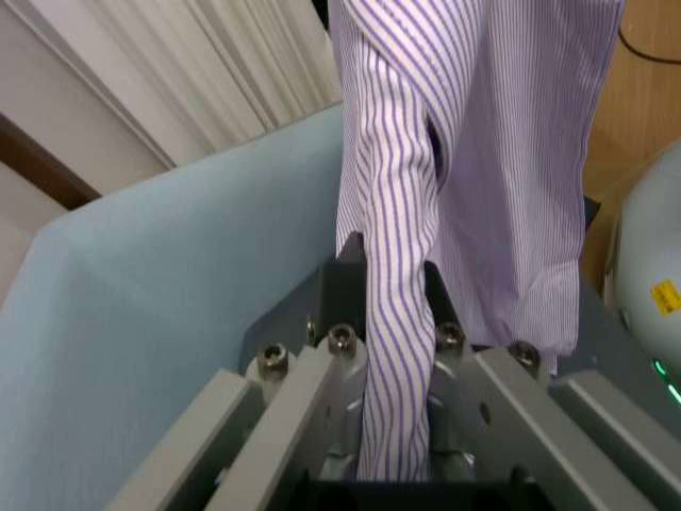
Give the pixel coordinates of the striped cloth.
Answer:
(396,318)

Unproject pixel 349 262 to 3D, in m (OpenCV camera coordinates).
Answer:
(0.004, 0.001, 0.119)

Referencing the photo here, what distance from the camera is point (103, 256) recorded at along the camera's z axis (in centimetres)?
53.1

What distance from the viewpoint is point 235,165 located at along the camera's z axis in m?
0.569

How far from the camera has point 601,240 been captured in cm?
86.0

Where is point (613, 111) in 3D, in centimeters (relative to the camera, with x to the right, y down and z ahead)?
(79.2, -31.4, 98.7)

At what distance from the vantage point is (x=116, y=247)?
53.6cm

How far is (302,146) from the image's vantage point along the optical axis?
1.900 ft

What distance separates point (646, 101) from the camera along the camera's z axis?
961 millimetres

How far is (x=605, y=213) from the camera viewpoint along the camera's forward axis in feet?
2.890

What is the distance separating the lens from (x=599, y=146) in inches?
37.90
